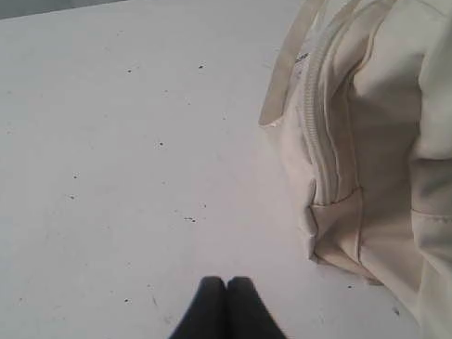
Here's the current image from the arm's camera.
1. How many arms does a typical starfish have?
Usually five.
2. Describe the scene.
A pale, flat surface is scattered with small dark specks. A crumpled beige fabric item with a raised seam lies on the right, and a dark gripper tip pokes in at the bottom.
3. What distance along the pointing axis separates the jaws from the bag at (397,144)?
roughly 106 mm
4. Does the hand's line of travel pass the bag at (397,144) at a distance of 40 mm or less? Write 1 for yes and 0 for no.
0
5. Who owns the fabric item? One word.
Unknown
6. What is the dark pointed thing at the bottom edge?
It looks like the tip of the gripper holding or carrying the camera.
